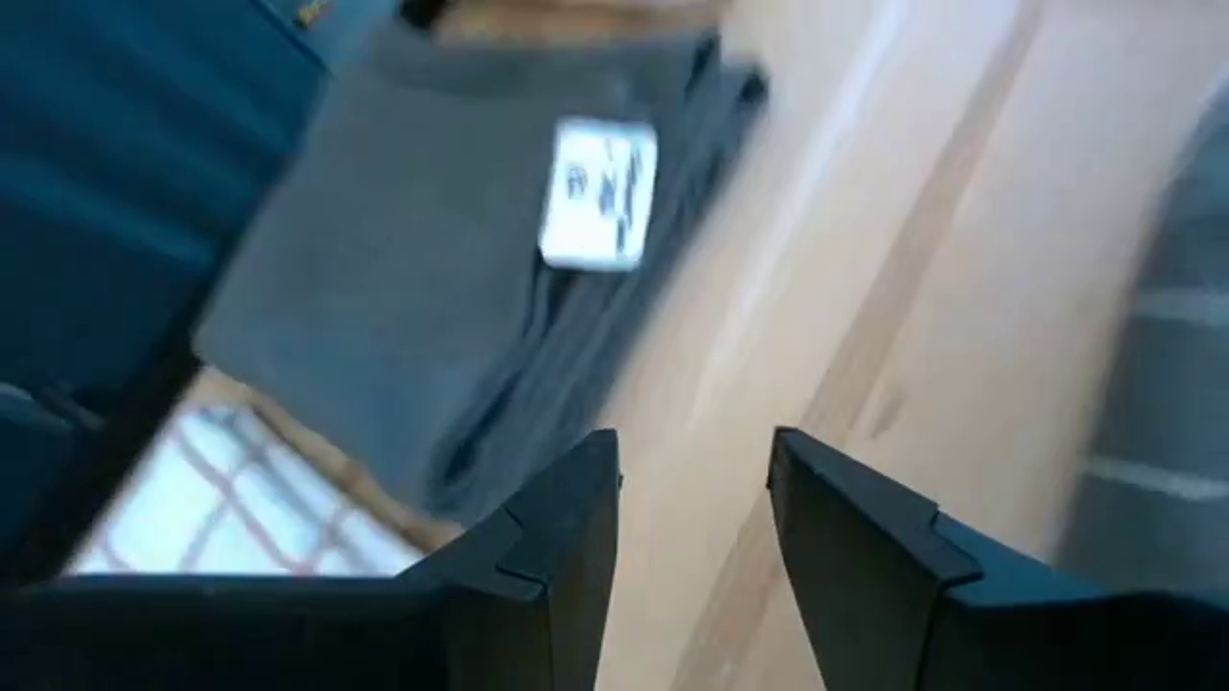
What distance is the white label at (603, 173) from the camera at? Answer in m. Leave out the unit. 0.219
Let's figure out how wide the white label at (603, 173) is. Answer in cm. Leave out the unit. 3.6
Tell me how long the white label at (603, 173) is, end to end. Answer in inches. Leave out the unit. 2.2
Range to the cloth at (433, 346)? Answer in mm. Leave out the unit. 228
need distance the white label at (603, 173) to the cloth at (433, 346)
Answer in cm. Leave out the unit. 8.8
